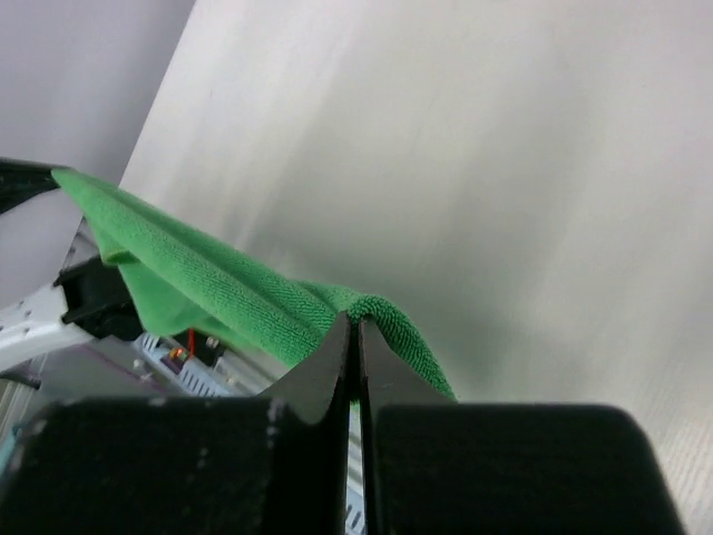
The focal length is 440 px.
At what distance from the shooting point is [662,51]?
367 mm

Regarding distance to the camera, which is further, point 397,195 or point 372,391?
point 397,195

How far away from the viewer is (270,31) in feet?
1.96

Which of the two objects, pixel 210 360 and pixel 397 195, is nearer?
pixel 397 195

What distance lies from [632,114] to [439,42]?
21.0 cm

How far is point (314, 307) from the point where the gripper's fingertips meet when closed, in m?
0.02

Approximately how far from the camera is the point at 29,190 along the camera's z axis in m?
0.30

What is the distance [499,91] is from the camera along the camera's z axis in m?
0.43

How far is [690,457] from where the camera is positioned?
12.55 inches

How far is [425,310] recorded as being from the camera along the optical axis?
43.5 cm

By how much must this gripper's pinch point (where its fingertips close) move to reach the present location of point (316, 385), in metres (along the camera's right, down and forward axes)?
(-0.006, 0.006, -0.062)

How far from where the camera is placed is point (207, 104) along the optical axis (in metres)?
0.64

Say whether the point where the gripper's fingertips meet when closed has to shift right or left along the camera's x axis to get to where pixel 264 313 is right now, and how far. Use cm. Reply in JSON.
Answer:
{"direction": "left", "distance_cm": 3.2}

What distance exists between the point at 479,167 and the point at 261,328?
33.2 centimetres

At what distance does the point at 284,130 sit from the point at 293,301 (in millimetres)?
436

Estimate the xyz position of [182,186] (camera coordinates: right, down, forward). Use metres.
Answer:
(-0.246, -0.120, 0.637)

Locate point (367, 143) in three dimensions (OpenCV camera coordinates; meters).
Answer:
(0.016, -0.142, 0.497)

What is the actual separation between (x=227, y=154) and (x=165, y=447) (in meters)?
0.61

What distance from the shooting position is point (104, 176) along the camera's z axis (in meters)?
0.76

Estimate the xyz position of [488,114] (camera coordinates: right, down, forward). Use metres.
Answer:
(0.134, -0.154, 0.433)

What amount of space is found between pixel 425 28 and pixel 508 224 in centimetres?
24.5

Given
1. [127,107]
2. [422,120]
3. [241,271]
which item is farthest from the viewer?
[127,107]

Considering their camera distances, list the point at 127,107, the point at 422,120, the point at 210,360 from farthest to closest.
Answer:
the point at 127,107, the point at 210,360, the point at 422,120

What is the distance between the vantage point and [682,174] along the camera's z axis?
345 millimetres

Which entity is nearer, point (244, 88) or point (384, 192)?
point (384, 192)

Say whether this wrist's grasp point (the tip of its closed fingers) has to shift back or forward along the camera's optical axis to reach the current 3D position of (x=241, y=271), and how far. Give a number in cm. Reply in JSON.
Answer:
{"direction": "forward", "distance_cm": 3.2}

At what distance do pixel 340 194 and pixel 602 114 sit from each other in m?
0.27
